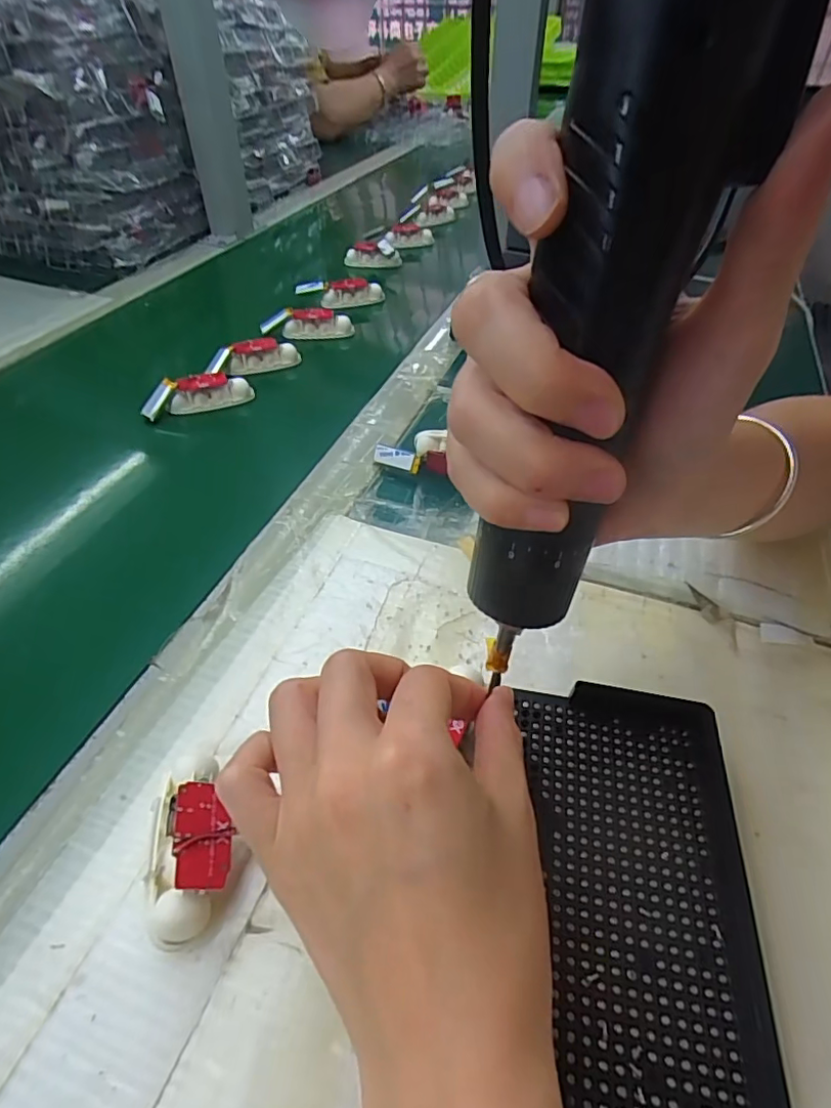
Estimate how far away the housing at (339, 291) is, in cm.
60.2
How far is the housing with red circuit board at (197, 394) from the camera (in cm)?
44.6
